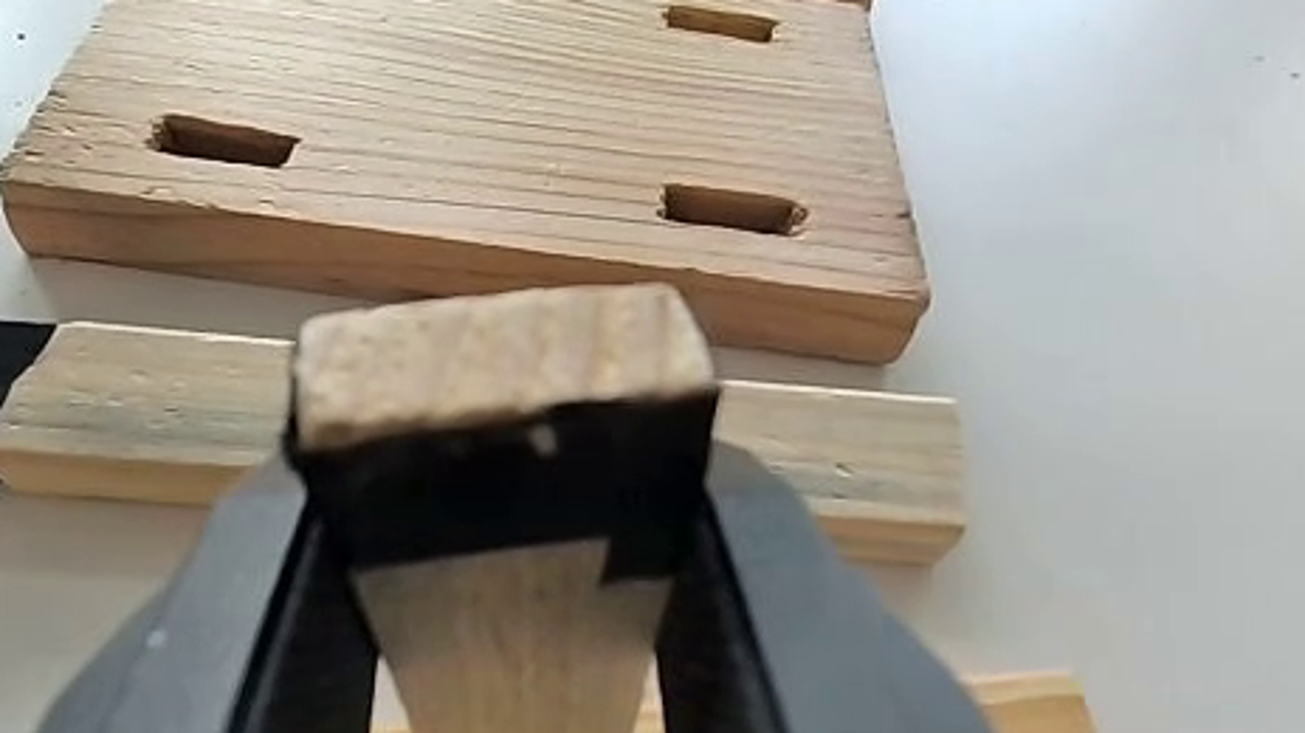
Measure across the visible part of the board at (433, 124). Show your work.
Actual size ≈ 23.0 cm
Opposite edges: (60, 76), (904, 185)
Size in pixels = √((904 - 60)² + (185 - 76)²) = 851 px
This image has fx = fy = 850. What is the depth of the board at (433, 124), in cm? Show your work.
Depth = focal length × actual size / size in pixels = 850 × 23.0 / 851 = 23.0 cm
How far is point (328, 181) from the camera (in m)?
0.217
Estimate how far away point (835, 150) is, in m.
0.236
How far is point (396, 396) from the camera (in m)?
0.068
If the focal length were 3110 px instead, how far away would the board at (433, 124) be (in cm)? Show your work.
Depth = focal length × actual size / size in pixels = 3110 × 23.0 / 851 = 84.1 cm
